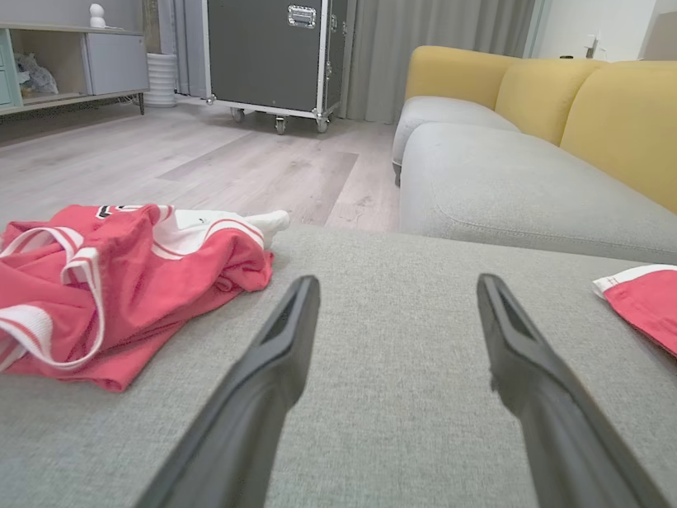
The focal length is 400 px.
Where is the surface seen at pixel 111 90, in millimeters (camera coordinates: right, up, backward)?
(-1300, 948, -2499)

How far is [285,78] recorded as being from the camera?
2.566 m

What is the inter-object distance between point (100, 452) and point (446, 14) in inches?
150.05

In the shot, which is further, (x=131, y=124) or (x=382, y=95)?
(x=382, y=95)

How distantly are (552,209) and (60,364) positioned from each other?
2.352 feet

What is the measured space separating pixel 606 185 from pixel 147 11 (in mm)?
3230

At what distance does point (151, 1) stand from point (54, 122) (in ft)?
3.857

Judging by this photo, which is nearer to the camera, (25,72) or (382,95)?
(25,72)

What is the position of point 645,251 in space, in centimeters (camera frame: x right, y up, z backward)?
(53.4, 0.4, -63.2)

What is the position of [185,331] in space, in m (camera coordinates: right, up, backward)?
(-0.103, -0.053, -0.290)

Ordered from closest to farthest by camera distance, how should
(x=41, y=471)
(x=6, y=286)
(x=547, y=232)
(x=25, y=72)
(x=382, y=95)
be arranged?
(x=41, y=471)
(x=6, y=286)
(x=547, y=232)
(x=25, y=72)
(x=382, y=95)

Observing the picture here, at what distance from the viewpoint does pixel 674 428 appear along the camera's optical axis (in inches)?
8.62

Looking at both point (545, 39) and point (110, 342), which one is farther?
point (545, 39)

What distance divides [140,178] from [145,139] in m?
0.657

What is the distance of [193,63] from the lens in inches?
140.20

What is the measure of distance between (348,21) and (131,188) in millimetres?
2527

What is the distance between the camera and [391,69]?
11.403 feet

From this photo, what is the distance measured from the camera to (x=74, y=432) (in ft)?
0.728

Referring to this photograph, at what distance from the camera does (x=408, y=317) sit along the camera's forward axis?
12.24 inches

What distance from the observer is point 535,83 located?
1901mm

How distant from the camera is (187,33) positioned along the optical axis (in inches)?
137.76

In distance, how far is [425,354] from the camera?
273 millimetres

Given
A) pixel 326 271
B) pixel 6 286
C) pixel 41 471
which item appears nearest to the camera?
pixel 41 471
